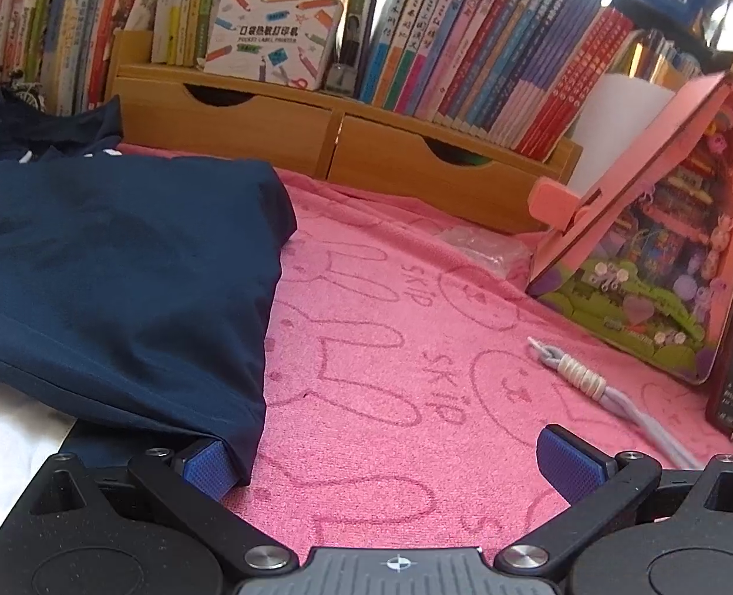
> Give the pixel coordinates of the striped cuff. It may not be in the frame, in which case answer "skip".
skip
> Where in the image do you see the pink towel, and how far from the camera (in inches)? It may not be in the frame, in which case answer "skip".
(x=424, y=367), 8.7 in
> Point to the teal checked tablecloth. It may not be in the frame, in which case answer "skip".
skip
